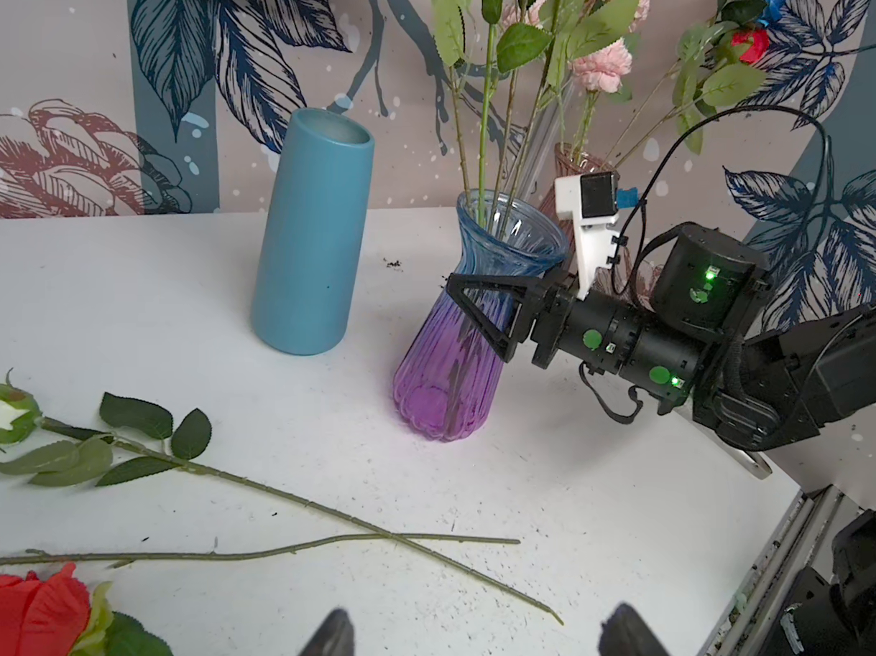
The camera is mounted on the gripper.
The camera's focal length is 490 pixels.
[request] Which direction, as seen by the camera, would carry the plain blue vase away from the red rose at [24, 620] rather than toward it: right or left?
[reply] right
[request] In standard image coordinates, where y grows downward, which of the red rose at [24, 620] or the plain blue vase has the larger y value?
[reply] the red rose
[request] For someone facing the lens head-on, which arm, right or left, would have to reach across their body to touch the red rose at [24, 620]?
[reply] left
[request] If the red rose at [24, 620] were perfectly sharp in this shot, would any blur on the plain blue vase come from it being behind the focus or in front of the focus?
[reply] behind the focus
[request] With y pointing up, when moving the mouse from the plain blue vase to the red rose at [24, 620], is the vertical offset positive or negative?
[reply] negative
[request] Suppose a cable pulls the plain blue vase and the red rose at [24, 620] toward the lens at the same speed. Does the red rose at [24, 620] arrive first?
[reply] yes
